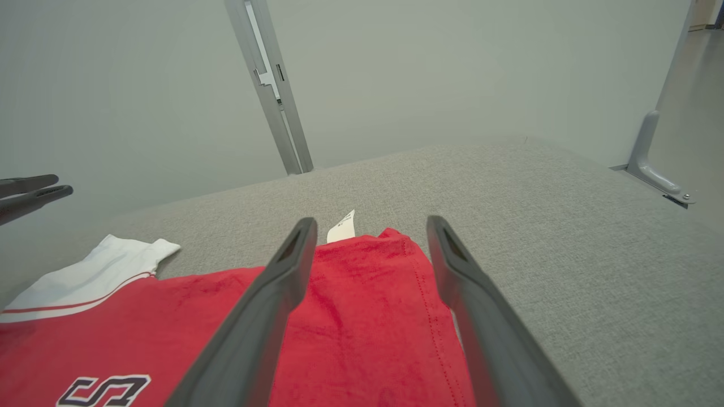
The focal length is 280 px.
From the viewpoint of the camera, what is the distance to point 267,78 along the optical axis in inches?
25.11

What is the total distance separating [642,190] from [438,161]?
0.759 ft

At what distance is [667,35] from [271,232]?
1.077 m

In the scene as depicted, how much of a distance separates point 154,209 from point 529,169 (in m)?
0.556

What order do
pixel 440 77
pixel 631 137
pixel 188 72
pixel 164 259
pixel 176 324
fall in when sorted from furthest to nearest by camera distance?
pixel 631 137 > pixel 440 77 > pixel 188 72 > pixel 164 259 > pixel 176 324

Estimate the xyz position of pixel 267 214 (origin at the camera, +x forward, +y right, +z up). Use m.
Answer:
(0.347, -0.116, -0.015)

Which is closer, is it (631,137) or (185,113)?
(185,113)

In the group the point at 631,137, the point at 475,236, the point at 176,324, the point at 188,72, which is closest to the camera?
the point at 176,324

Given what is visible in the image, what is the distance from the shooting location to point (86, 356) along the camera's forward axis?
0.210 m

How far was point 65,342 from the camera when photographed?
22.4 centimetres

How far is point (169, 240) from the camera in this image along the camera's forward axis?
1.102ft

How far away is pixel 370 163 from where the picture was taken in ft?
1.479

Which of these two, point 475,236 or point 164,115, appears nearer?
point 475,236

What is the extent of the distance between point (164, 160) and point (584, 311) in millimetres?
844

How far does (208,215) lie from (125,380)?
21.9cm

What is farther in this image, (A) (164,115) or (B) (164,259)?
(A) (164,115)

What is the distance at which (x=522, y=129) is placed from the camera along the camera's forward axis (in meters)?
0.778

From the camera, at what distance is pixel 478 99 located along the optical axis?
722 millimetres

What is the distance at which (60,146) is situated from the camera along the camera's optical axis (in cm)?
63.7

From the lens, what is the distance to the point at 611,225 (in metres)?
0.252

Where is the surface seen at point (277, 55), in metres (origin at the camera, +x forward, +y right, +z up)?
(0.615, -0.187, 0.328)

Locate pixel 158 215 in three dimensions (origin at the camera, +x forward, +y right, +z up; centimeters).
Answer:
(41.0, -30.3, -1.9)

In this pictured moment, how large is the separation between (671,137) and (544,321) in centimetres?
91.9
